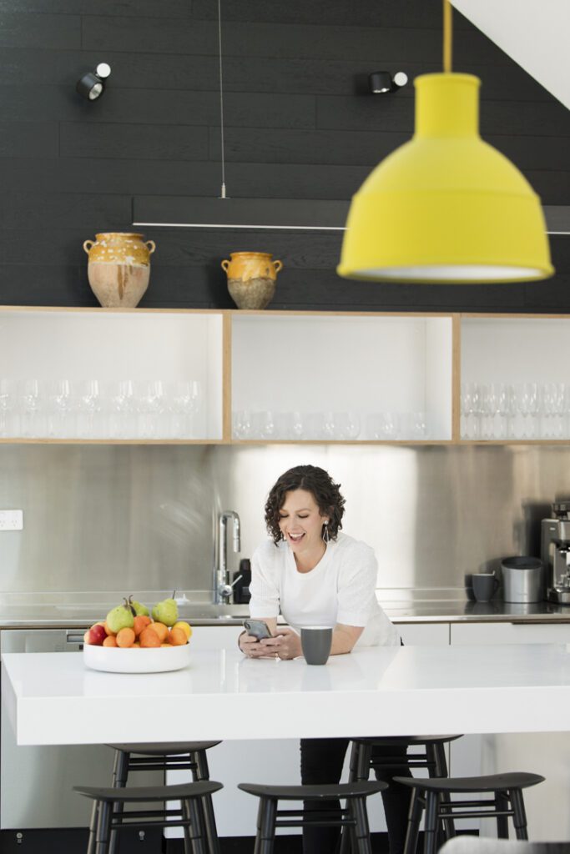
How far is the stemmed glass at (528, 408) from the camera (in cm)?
549.6
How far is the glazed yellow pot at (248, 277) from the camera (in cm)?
532.8
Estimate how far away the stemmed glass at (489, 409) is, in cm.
547.7
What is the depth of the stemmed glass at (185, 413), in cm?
525.8
